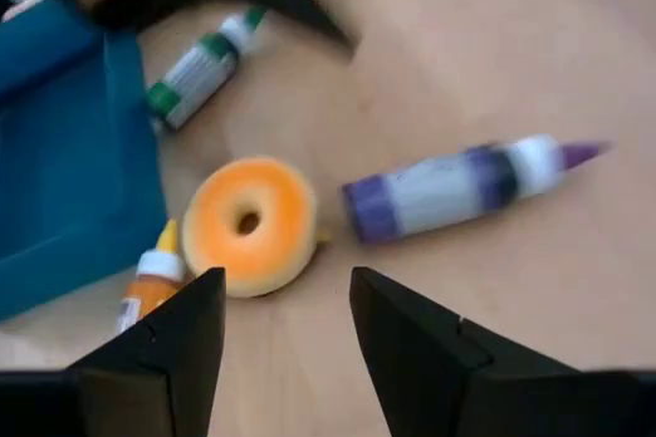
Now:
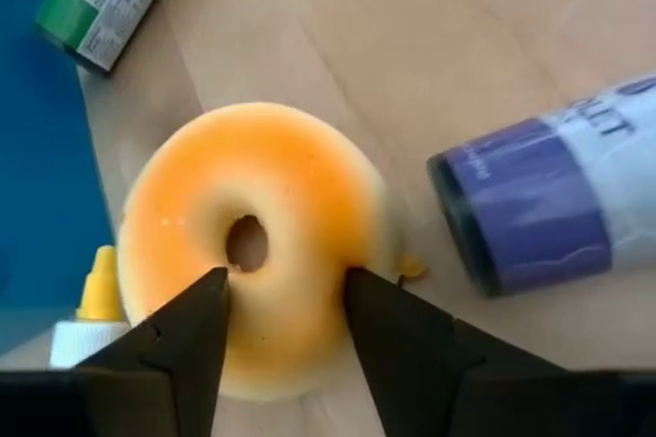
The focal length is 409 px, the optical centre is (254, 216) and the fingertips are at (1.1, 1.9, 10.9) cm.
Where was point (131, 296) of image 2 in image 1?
[188, 244]
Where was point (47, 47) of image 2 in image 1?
[143, 111]
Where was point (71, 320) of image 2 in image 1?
[152, 251]
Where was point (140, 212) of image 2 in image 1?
[198, 205]
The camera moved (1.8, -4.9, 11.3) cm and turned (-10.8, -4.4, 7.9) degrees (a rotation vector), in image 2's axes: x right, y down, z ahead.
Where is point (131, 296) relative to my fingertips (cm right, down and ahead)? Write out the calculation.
Match in image 1: (188, 244)
Lens distortion: small
Without the rotation = (188, 244) rotated by (10.8, 4.4, -7.9) degrees = (219, 174)
Parallax in y = 174 − 296 = -122 px
Pixels from centre = 174 − 216 = -42 px
Depth = (focal length × move down − pixels from centre × move ahead) / parallax = (409 × (-4.9) − (-42) × 11.3) / (-122) = (-2004.1 − (-474.6)) / (-122) = -1529.5 / (-122) = 12.5 cm
Right of the camera = (x − centre x) × depth / focal length = (131 − 254) × 12.5 / 409 = -3.8 cm
Down from the camera = (y − centre y) × depth / focal length = (296 − 216) × 12.5 / 409 = 2.4 cm
From the fingertips = (right, down, depth) − fingertips = (-3.8, 2.4, 12.5) − (1.1, 1.9, 10.9) = (-4.9, 0.5, 1.6) cm
Between the fingers? maybe
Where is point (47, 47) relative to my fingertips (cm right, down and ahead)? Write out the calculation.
Match in image 1: (143, 111)
Lens distortion: small
Without the rotation = (143, 111) rotated by (10.8, 4.4, -7.9) degrees = (151, 42)
Parallax in x = 151 − 47 = 104 px
Pixels from centre = 151 − 254 = -103 px
Depth = (focal length × move right − pixels from centre × move ahead) / parallax = (409 × 1.8 − (-103) × 11.3) / 104 = (736.2 − (-1163.9)) / 104 = 1900.1 / 104 = 18.3 cm
Right of the camera ≈ -9.4 cm
Down from the camera ≈ -7.7 cm
From the fingertips = (right, down, depth) − fingertips = (-9.4, -7.7, 18.3) − (1.1, 1.9, 10.9) = (-10.5, -9.6, 7.4) cm
Between the fingers? no
